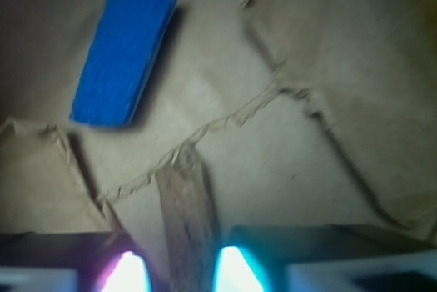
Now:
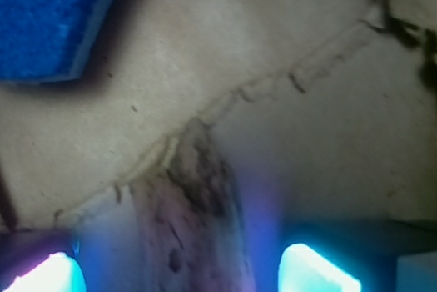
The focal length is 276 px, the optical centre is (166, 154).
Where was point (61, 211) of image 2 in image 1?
[121, 187]
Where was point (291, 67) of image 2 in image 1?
[234, 114]
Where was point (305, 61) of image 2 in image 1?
[240, 110]
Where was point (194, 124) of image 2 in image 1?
[185, 144]
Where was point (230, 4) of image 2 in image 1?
[203, 85]
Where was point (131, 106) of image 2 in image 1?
[155, 136]
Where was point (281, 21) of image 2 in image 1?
[228, 91]
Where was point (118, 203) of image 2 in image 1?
[149, 182]
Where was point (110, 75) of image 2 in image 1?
[145, 121]
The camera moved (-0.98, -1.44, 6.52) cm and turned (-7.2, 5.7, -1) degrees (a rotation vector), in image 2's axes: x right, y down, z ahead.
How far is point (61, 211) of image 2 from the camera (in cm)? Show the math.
In image 1: (121, 187)
Lens distortion: small
Corrected for the turn = (121, 187) rotated by (7.2, -5.7, 1) degrees = (92, 151)
Disparity in y = 151 − 211 = -60 px
Pixels from centre = 151 − 154 = -3 px
Depth = (focal length × move down − pixels from centre × move ahead) ÷ disparity = (276 × (-1.44) − (-3) × 6.52) ÷ (-60) = (-397.44 − (-19.56)) ÷ (-60) = -377.88 ÷ (-60) = 6.3 cm
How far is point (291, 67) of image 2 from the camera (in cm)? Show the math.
In image 1: (234, 114)
Lens distortion: small
Corrected for the turn = (234, 114) rotated by (7.2, -5.7, 1) degrees = (208, 80)
Disparity in x = 208 − 291 = -83 px
Pixels from centre = 208 − 166 = 42 px
Depth = (focal length × move right − pixels from centre × move ahead) ÷ disparity = (276 × (-0.98) − 42 × 6.52) ÷ (-83) = (-270.48 − 273.84) ÷ (-83) = -544.32 ÷ (-83) = 6.6 cm
